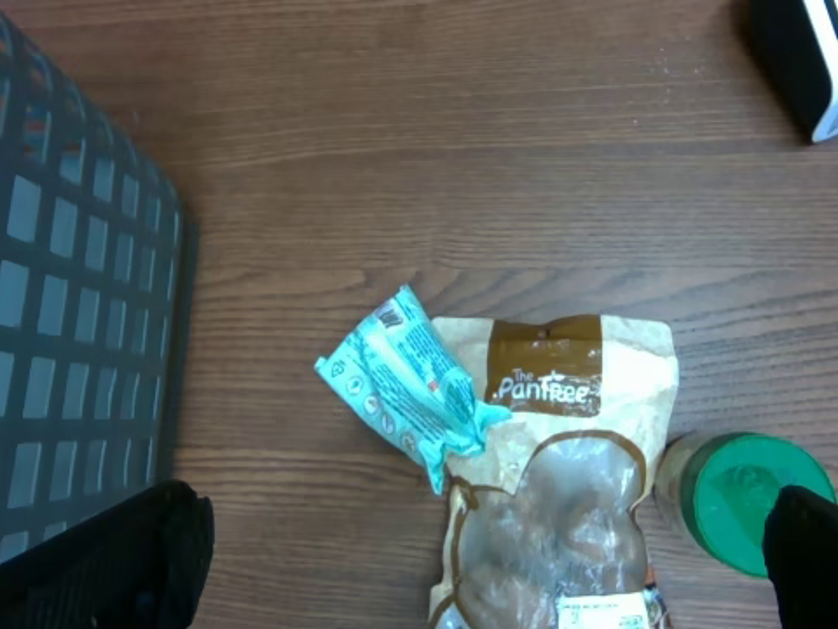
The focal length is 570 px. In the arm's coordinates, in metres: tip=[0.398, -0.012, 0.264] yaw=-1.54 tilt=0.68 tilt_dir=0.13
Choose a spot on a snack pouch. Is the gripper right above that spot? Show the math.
Snack pouch: pixel (547, 566)
Going straight down, the gripper lands at: (501, 463)
Gap right in the image ≈ 0.025 m
Gap up in the image ≈ -0.055 m
Image right, in the arm's axes = (cos(yaw), sin(yaw)) = (cos(-1.54), sin(-1.54)) = (0.031, -1.000)
Image up, in the arm's axes = (-sin(yaw), cos(yaw)) = (1.000, 0.031)
Move = gap right · image right + gap up · image up = 0.025 · (0.031, -1.000) + (-0.055) · (1.000, 0.031) = (-0.054, -0.027) m
Target = tip + move = (0.398, -0.012) + (-0.054, -0.027) = (0.344, -0.039) m
Length of the move = √((-0.054)² + (-0.027)²) = 0.060 m
Lined up (within 0.02 m)? 0.060 ≥ 0.02, so no
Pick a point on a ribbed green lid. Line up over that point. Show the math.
Ribbed green lid: pixel (748, 463)
Going straight down, the gripper lands at: (501, 463)
Gap right in the image ≈ 0.118 m
Gap up in the image ≈ 0.002 m
Image right, in the arm's axes = (cos(yaw), sin(yaw)) = (cos(-1.54), sin(-1.54)) = (0.031, -1.000)
Image up, in the arm's axes = (-sin(yaw), cos(yaw)) = (1.000, 0.031)
Move = gap right · image right + gap up · image up = 0.118 · (0.031, -1.000) + 0.002 · (1.000, 0.031) = (0.006, -0.118) m
Target = tip + move = (0.398, -0.012) + (0.006, -0.118) = (0.404, -0.130) m
Length of the move = √(0.006² + (-0.118)²) = 0.118 m
Lined up to begin with (within 0.02 m)? 0.118 ≥ 0.02, so no
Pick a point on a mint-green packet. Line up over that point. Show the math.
Mint-green packet: pixel (391, 369)
Going straight down, the gripper lands at: (501, 463)
Gap right in the image ≈ -0.064 m
Gap up in the image ≈ 0.053 m
Image right, in the arm's axes = (cos(yaw), sin(yaw)) = (cos(-1.54), sin(-1.54)) = (0.031, -1.000)
Image up, in the arm's axes = (-sin(yaw), cos(yaw)) = (1.000, 0.031)
Move = gap right · image right + gap up · image up = -0.064 · (0.031, -1.000) + 0.053 · (1.000, 0.031) = (0.051, 0.066) m
Target = tip + move = (0.398, -0.012) + (0.051, 0.066) = (0.449, 0.054) m
Length of the move = √(0.051² + 0.066²) = 0.083 m
Lined up to begin with (within 0.02 m)? 0.083 ≥ 0.02, so no
